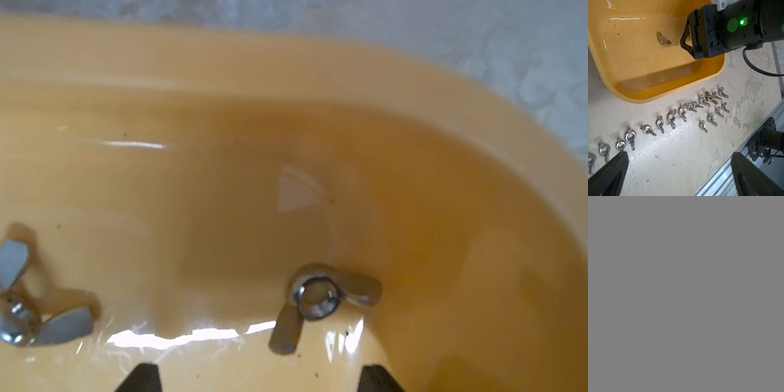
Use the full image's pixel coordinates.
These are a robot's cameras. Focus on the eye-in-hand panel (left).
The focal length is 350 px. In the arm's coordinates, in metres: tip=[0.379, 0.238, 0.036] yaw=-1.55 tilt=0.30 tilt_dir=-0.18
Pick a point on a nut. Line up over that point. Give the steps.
Nut: at (322, 302)
Where the gripper would land: (258, 345)
Offset right in the image ≈ 0.019 m
Offset up in the image ≈ 0.017 m
Image right, in the arm's axes = (cos(yaw), sin(yaw)) = (cos(-1.55), sin(-1.55)) = (0.021, -1.000)
Image up, in the arm's axes = (-sin(yaw), cos(yaw)) = (1.000, 0.021)
Move = offset right × image right + offset up × image up = 0.019 × (0.021, -1.000) + 0.017 × (1.000, 0.021) = (0.017, -0.019) m
Target = tip + move = (0.379, 0.238) + (0.017, -0.019) = (0.396, 0.219) m
Length of the move = √(0.017² + (-0.019)²) = 0.025 m
Lined up to begin with (within 0.02 m)? 0.025 ≥ 0.02, so no
